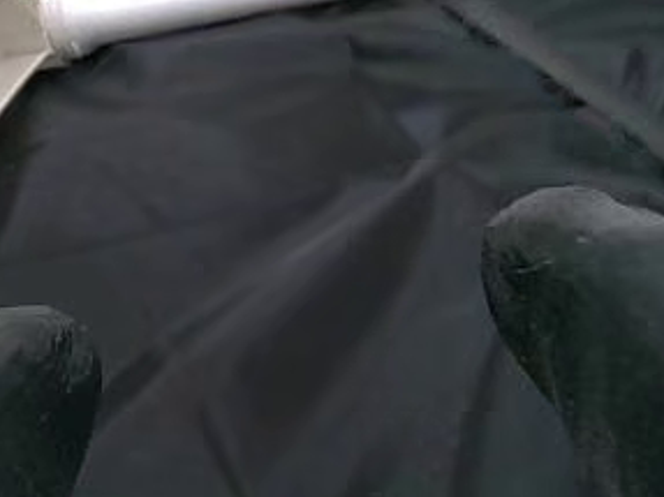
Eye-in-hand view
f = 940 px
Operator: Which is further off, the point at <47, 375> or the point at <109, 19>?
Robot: The point at <109, 19> is farther.
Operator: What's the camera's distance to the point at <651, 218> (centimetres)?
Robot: 8.9cm or so.
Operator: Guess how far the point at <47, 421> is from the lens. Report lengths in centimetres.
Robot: I'd say 8.5cm.
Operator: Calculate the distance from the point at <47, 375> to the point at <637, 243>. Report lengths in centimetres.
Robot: That's roughly 5.4cm.
